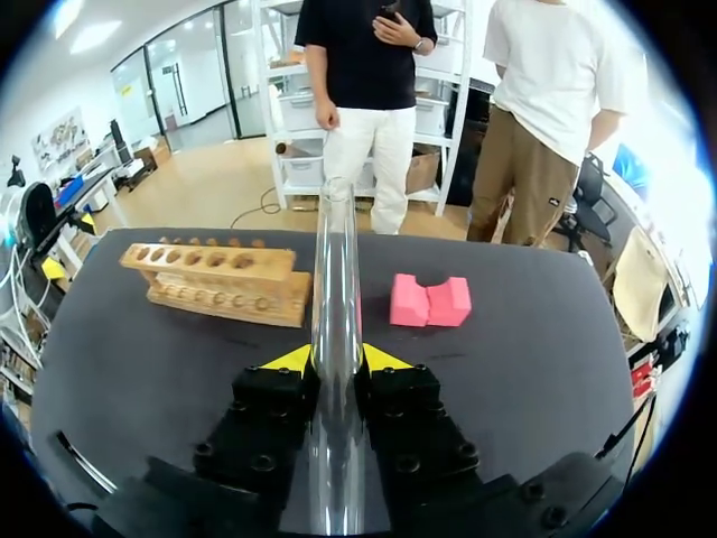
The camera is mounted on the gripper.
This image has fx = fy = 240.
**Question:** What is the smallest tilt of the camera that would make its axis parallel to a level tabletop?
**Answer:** 50 deg

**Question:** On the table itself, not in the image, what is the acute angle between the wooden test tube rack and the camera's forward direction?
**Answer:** 87 deg

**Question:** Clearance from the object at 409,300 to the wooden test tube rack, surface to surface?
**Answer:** 4 in

